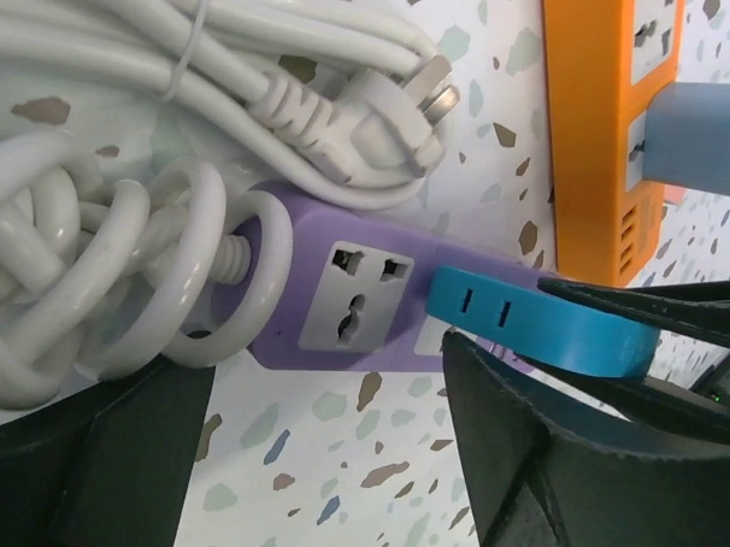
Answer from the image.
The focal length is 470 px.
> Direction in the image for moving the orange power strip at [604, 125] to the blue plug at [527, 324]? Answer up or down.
Down.
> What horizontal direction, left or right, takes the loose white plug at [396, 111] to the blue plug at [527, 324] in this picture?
Right.
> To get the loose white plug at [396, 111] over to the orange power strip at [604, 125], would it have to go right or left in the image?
Right.
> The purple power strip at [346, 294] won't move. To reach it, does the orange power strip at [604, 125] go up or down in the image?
Down.
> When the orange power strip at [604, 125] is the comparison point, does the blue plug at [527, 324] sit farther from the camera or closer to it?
Closer.
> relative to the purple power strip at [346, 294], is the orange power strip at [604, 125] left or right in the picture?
Right.
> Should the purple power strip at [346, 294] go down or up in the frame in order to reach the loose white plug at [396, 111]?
Up.
